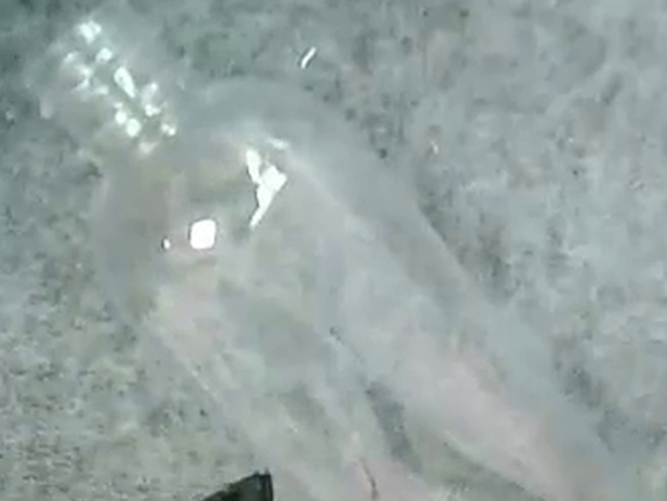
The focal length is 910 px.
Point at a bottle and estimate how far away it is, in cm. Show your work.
Position in the image: (261, 245)
Opposite edges: (239, 427), (441, 241)
Size in the image = sqrt((441 - 239)^2 + (427 - 241)^2) = 275 px
Physical size: about 5.0 cm
Distance = focal length * physical size / size in the image = 910 * 5.0 / 275 = 16.5 cm
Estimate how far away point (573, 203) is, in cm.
14.8
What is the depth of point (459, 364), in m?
0.16
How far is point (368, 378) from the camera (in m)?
0.16
